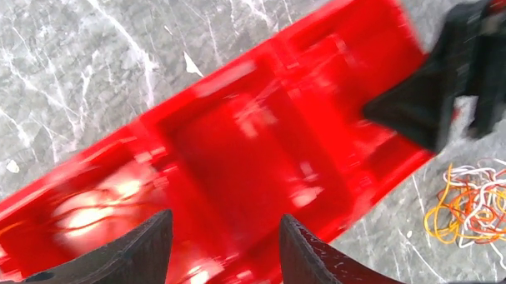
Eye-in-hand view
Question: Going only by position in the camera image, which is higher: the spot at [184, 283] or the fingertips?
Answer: the fingertips

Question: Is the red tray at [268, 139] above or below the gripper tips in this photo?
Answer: above

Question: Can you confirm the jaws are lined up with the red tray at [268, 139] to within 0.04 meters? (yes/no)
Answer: no

